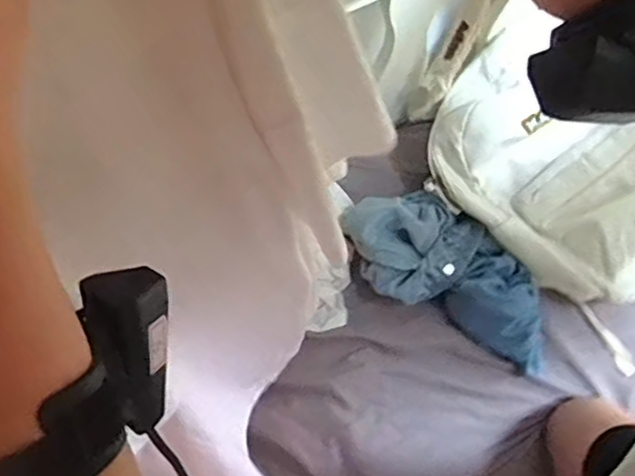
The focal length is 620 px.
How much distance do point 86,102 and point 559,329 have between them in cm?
80.0

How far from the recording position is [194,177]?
1.144 feet

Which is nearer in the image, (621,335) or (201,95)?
(201,95)

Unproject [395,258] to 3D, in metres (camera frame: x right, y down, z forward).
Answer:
(0.111, 0.029, 0.882)

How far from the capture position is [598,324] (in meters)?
0.91

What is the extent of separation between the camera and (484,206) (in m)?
0.90

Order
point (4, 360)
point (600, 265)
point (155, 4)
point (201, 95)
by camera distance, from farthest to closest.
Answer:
point (600, 265) > point (201, 95) > point (155, 4) > point (4, 360)

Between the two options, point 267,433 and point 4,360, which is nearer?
point 4,360

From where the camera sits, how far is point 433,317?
35.63 inches

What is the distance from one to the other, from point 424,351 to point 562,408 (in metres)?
0.21

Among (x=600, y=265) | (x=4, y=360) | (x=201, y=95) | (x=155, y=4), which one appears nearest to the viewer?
(x=4, y=360)

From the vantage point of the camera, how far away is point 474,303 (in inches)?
34.02

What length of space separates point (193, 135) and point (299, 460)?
2.102ft

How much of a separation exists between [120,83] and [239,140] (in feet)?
0.27

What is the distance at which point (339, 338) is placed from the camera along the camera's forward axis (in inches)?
35.51

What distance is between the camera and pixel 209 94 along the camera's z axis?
31.6cm

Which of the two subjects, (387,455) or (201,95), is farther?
(387,455)

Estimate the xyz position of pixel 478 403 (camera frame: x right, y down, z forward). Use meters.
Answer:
(0.234, 0.241, 0.902)

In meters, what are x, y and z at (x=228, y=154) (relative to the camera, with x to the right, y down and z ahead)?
(-0.051, -0.048, 0.352)

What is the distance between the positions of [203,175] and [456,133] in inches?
24.46

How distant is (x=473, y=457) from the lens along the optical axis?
90.0 cm

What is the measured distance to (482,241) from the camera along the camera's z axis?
895 mm

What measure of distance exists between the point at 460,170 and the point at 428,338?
0.816 feet
